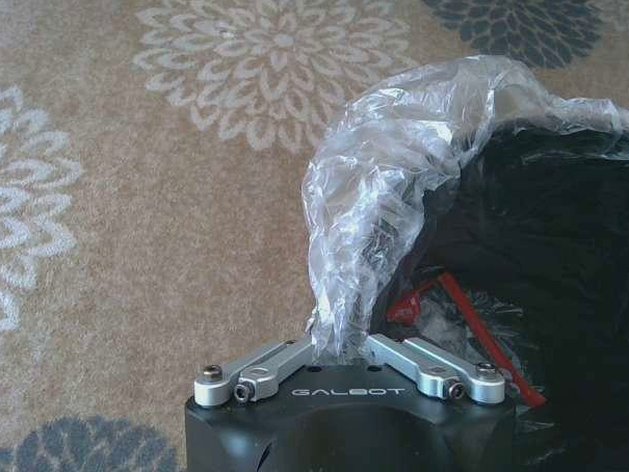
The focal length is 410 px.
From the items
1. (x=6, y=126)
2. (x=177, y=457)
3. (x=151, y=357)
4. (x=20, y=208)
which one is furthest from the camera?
(x=6, y=126)

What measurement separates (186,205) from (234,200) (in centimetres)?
6.0

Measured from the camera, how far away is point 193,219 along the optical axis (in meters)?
0.51

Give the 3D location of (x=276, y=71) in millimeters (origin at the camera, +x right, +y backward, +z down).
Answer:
(-60, -634, -255)

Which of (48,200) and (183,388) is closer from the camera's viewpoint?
(183,388)

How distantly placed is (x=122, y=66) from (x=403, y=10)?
0.49 m

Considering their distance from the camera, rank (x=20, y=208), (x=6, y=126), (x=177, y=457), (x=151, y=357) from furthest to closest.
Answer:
(x=6, y=126)
(x=20, y=208)
(x=151, y=357)
(x=177, y=457)

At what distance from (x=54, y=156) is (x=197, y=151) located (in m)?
0.18

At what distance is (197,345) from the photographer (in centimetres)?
44.6

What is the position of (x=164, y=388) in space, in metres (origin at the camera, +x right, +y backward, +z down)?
(-0.155, -0.423, 0.158)

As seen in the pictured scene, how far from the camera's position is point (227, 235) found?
0.51m

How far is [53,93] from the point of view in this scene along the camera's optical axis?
1.820 ft

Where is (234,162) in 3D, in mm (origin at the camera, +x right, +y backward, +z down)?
(-108, -551, -98)

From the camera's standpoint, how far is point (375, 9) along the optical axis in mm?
731

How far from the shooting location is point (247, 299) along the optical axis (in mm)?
476

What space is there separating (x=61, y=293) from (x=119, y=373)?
0.367 feet

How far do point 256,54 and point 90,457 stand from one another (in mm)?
573

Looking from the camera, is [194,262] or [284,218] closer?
[194,262]

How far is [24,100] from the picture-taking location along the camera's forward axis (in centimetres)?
54.3

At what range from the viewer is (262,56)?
64.2cm

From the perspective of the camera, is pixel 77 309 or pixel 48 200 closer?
pixel 77 309

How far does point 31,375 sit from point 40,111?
34.3 centimetres

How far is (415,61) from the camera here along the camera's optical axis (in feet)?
2.26
